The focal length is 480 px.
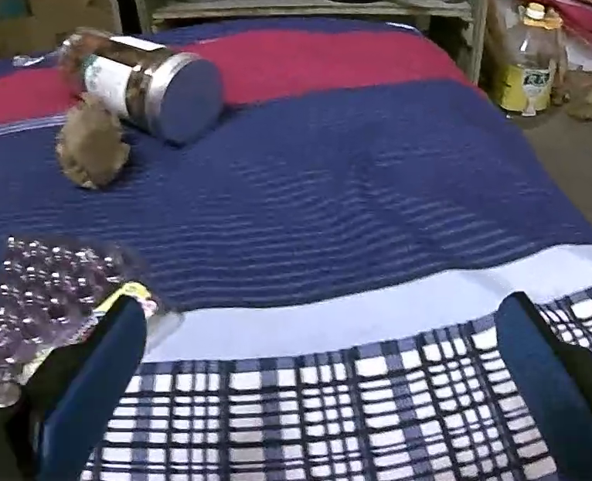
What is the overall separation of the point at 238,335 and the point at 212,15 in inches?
35.77

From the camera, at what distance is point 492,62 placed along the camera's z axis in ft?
3.750

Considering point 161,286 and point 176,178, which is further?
point 176,178

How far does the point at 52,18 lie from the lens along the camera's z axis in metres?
0.766

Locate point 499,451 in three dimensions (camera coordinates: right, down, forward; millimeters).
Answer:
(70, 78, 148)

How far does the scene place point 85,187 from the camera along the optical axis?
0.274 metres

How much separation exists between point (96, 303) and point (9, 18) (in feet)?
2.896

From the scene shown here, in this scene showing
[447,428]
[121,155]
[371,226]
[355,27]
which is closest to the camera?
[447,428]

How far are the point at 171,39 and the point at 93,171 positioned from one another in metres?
0.200

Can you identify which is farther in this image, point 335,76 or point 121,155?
point 335,76

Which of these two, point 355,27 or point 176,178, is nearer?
point 176,178

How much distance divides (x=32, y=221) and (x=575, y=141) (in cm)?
128.0

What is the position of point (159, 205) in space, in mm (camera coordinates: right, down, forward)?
(-77, -18, 261)

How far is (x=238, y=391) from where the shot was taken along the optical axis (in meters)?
0.181

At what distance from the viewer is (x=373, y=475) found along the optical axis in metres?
0.151

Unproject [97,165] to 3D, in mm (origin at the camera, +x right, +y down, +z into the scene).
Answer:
(-116, -40, 259)

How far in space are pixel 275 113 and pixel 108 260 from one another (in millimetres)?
155

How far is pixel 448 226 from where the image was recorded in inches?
8.97

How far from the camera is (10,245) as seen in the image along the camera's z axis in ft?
0.737

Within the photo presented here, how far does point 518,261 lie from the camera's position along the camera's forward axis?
0.207 metres

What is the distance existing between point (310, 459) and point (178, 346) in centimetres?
7.4

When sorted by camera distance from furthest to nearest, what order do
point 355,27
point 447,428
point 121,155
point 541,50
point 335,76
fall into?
point 541,50
point 355,27
point 335,76
point 121,155
point 447,428

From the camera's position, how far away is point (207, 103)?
298 millimetres
